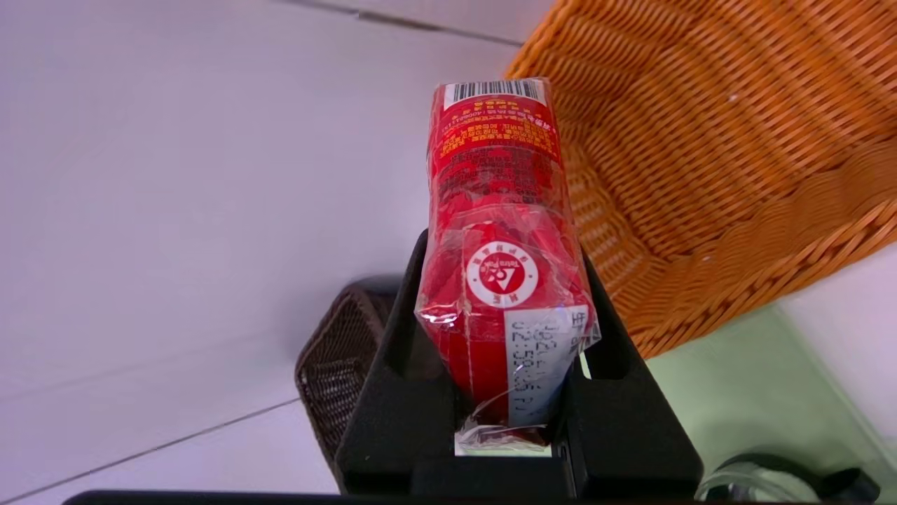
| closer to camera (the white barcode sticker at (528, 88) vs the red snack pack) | the red snack pack |
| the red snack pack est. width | 30 mm |
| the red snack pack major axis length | 80 mm |
